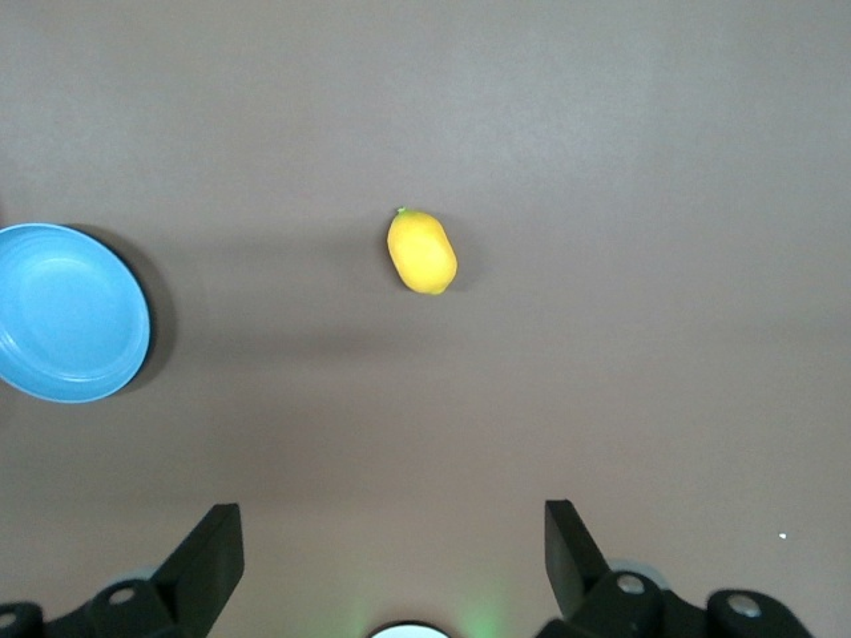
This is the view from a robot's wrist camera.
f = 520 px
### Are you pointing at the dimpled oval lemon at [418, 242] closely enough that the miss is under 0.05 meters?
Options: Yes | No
No

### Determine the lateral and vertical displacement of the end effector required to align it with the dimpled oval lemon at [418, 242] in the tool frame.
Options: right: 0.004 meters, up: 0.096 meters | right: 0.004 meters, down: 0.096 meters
right: 0.004 meters, up: 0.096 meters

